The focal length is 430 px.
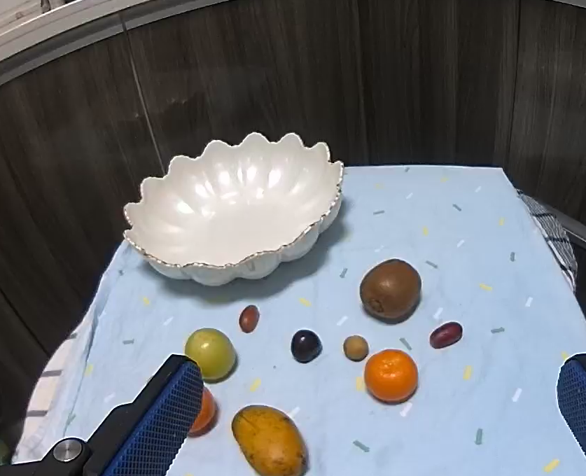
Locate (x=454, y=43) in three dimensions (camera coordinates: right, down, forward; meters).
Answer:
(0.240, -0.307, 0.588)

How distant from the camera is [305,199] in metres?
0.580

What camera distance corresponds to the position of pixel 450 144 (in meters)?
0.705

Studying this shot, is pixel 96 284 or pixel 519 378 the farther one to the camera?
pixel 96 284

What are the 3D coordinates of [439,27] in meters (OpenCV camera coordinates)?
(0.220, -0.338, 0.599)

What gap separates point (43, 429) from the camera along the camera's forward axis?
36.0 centimetres

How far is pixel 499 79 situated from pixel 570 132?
13.5cm

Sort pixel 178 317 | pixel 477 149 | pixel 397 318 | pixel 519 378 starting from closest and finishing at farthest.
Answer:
pixel 519 378, pixel 397 318, pixel 178 317, pixel 477 149

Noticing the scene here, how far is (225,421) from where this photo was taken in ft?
1.164

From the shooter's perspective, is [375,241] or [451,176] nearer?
[375,241]

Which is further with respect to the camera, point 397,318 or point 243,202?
point 243,202

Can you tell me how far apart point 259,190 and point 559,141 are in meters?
0.431

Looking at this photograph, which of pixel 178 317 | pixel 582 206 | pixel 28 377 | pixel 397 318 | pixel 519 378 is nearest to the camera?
pixel 519 378

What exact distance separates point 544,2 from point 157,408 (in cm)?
57.7

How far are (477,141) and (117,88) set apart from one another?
1.962 feet

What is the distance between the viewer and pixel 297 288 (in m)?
0.472

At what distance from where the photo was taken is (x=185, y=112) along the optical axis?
2.361 feet

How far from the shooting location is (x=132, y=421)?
84mm

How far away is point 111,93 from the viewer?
2.091 ft

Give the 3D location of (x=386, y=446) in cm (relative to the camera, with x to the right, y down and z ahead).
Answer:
(6.8, 16.6, 30.9)

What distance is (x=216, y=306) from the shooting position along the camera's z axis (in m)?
0.468

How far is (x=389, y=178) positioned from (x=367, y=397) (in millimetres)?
349

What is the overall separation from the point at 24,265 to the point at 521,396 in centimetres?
79.6
